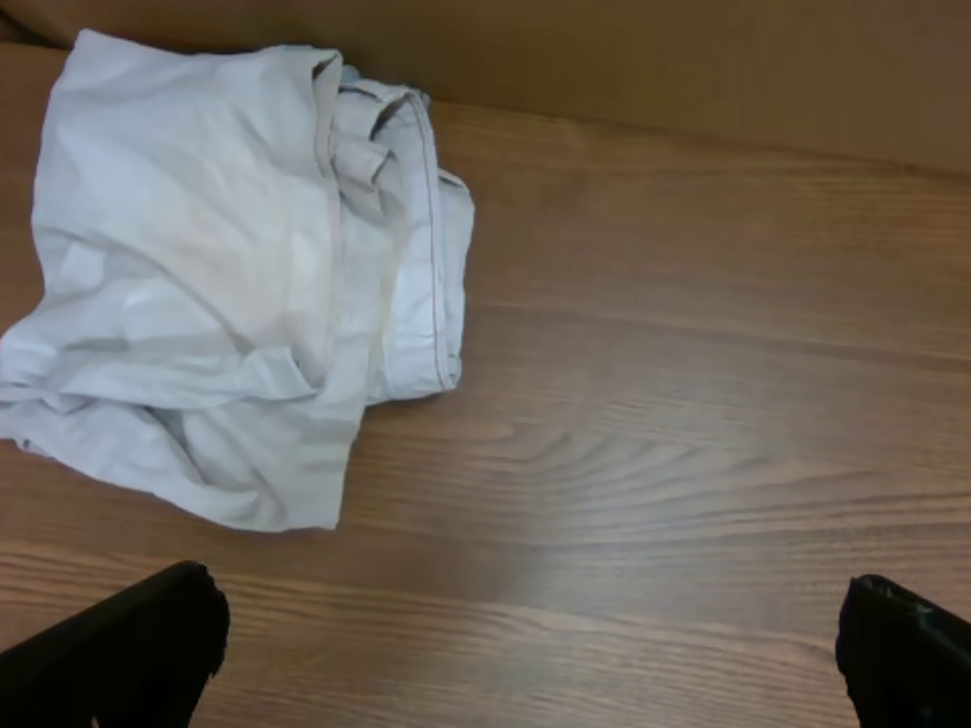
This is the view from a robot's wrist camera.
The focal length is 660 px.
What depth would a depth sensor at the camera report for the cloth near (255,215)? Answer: 40.2cm
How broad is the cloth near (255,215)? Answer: 28.1cm
